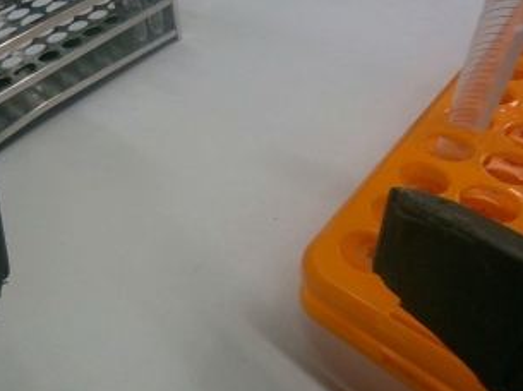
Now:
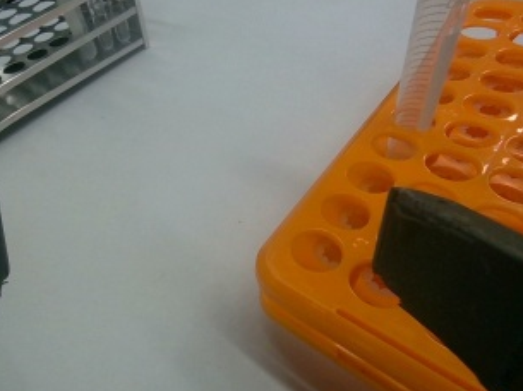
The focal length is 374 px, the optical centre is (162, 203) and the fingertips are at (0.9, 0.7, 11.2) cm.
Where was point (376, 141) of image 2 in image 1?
[428, 141]
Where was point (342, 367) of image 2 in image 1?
[386, 371]
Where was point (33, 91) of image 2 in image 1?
[64, 81]
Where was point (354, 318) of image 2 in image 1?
[408, 322]
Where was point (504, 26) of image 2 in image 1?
out of view
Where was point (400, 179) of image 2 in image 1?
[456, 180]
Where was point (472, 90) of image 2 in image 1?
out of view
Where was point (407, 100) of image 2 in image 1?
[464, 99]
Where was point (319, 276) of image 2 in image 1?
[371, 278]
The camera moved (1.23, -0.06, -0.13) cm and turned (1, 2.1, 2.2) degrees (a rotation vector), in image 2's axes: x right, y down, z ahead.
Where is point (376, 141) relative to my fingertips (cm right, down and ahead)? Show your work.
In image 1: (428, 141)
Lens distortion: small
Corrected for the turn = (428, 141) rotated by (-1, -2.1, -2.2) degrees = (405, 140)
Parallax in x = 405 − 376 = 29 px
Pixels from centre = 405 − 162 = 243 px
Depth = (focal length × move right − pixels from centre × move ahead) / parallax = (374 × 1.23 − 243 × (-0.13)) / 29 = (460.02 − (-31.59)) / 29 = 491.61 / 29 = 17.0 cm
Right of the camera = (x − centre x) × depth / focal length = (376 − 162) × 17.0 / 374 = 9.7 cm
Down from the camera = (y − centre y) × depth / focal length = (141 − 203) × 17.0 / 374 = -2.8 cm
From the fingertips = (right, down, depth) − fingertips = (9.7, -2.8, 17.0) − (0.9, 0.7, 11.2) = (8.8, -3.5, 5.8) cm
Is that point where the fingertips would close? no
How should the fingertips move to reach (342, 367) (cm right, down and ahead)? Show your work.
In image 1: (386, 371)
Lens distortion: small
Corrected for the turn = (386, 371) rotated by (-1, -2.1, -2.2) degrees = (376, 367)
Parallax in x = 376 − 342 = 34 px
Pixels from centre = 376 − 162 = 214 px
Depth = (focal length × move right − pixels from centre × move ahead) / parallax = (374 × 1.23 − 214 × (-0.13)) / 34 = (460.02 − (-27.82)) / 34 = 487.84 / 34 = 14.3 cm
Right of the camera = (x − centre x) × depth / focal length = (342 − 162) × 14.3 / 374 = 6.9 cm
Down from the camera = (y − centre y) × depth / focal length = (367 − 203) × 14.3 / 374 = 6.3 cm
From the fingertips = (right, down, depth) − fingertips = (6.9, 6.3, 14.3) − (0.9, 0.7, 11.2) = (6.0, 5.6, 3.1) cm
Is that point where the fingertips would close? no
